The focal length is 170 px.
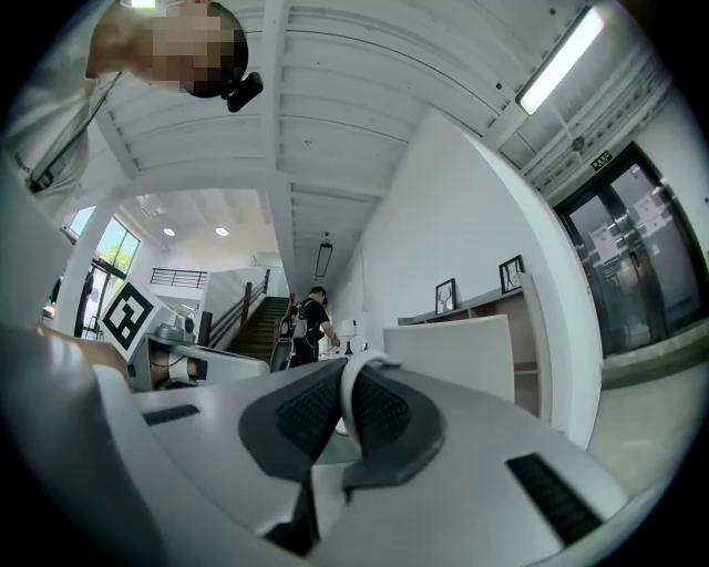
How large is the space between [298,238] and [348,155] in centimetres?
168.7

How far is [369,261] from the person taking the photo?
7.511 ft

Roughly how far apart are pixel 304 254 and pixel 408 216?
2.386 metres

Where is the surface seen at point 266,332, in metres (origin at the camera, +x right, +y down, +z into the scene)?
(-2.349, 1.458, 4.120)

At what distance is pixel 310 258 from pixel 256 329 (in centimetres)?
262.6

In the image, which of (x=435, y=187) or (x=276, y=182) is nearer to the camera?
(x=435, y=187)

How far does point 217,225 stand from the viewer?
10.417 feet

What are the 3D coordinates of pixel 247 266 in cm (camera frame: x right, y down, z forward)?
(-332.7, -40.4, 475.5)

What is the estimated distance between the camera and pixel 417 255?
124.3 cm

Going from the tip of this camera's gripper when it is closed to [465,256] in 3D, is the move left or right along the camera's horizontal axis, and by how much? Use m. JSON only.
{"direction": "right", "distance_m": 0.616}

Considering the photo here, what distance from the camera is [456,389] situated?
2.67 inches

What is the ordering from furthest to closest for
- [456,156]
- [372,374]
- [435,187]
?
[435,187], [456,156], [372,374]

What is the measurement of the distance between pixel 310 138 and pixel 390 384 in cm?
191.5

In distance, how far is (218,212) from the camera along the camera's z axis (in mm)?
2860

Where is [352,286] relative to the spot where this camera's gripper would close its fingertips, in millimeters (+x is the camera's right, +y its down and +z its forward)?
(3, 77, 2926)

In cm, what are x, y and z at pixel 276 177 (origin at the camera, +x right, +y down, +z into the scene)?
(-78.7, -104.4, 147.4)

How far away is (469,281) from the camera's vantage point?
76.7 cm

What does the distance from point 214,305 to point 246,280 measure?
1.854 metres

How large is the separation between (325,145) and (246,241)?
3.533m

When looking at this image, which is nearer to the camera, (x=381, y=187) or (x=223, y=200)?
(x=381, y=187)

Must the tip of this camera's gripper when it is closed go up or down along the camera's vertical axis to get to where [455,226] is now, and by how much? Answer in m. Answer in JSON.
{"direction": "up", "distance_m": 0.364}

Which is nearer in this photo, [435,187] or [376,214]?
[435,187]

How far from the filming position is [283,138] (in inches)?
49.68

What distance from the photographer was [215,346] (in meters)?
2.630

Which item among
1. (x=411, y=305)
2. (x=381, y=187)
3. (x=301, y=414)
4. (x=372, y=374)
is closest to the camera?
(x=301, y=414)

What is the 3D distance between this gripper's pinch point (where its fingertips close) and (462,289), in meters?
0.921

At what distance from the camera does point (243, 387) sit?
60mm
